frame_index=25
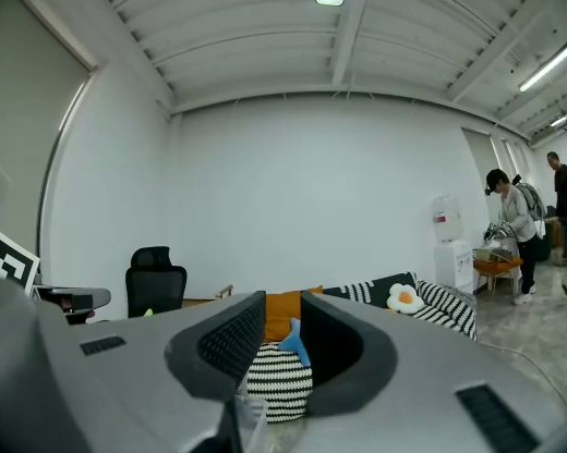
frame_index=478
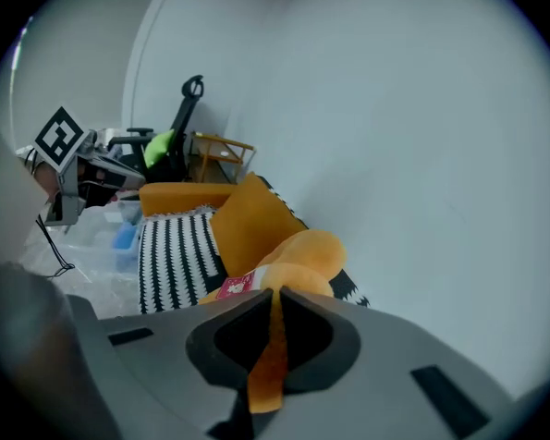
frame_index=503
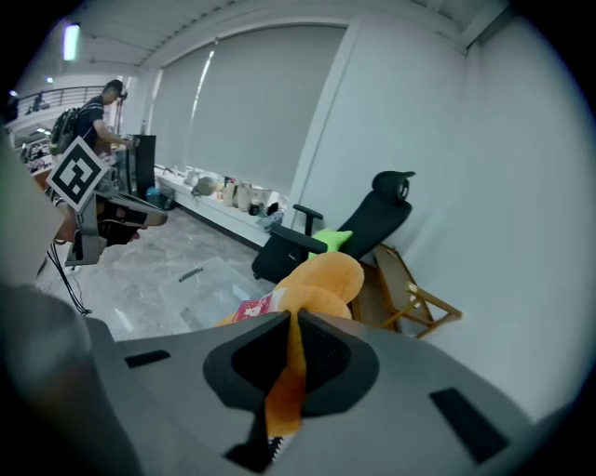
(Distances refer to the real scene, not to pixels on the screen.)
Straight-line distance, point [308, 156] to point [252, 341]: 1.14 m.
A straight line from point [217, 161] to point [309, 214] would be 1.36 m long.
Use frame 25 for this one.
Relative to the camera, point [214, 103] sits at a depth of 1.64 m.
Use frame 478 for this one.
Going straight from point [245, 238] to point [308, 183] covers 0.34 m.
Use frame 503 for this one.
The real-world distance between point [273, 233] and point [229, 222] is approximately 1.18 m.
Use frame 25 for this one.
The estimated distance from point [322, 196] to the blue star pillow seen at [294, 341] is 1.17 m.
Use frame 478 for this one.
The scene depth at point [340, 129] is 0.42 m.
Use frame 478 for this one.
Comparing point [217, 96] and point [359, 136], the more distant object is point [217, 96].
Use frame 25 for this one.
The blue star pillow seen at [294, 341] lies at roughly 0.92 m from the camera.
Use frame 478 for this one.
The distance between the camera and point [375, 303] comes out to 0.34 m.
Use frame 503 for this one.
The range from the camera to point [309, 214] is 1.05 m.
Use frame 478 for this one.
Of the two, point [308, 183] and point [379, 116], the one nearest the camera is point [379, 116].
